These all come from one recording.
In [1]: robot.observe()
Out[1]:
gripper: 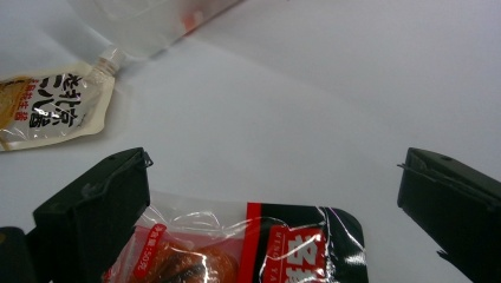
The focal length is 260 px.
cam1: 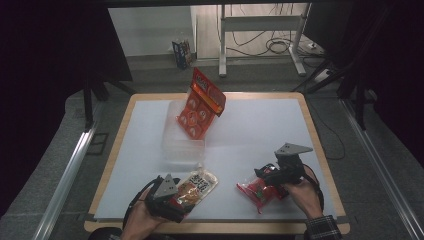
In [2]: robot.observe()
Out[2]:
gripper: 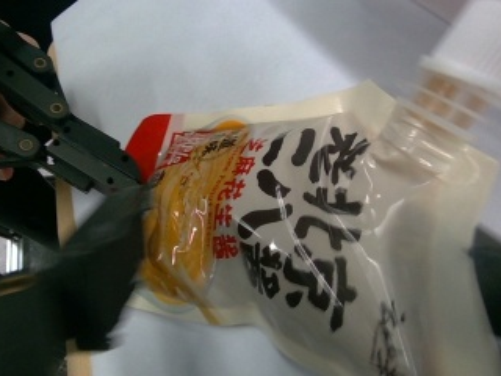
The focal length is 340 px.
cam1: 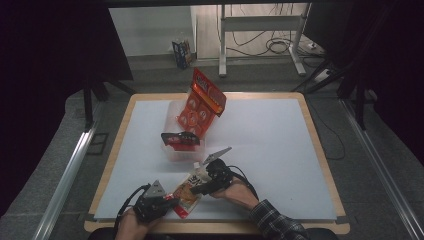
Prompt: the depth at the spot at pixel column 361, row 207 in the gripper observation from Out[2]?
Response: roughly 105 mm

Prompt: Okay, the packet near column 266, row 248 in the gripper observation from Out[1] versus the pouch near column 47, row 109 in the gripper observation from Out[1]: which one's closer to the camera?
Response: the packet

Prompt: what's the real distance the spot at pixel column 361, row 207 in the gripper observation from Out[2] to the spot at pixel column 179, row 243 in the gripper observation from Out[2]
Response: roughly 61 mm

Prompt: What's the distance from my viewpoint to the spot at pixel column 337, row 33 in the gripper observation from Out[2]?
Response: roughly 151 mm

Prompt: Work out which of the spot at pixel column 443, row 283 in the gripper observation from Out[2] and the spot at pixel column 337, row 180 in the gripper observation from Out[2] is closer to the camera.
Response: the spot at pixel column 443, row 283 in the gripper observation from Out[2]

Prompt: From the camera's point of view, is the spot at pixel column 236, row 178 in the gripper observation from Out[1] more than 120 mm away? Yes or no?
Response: yes

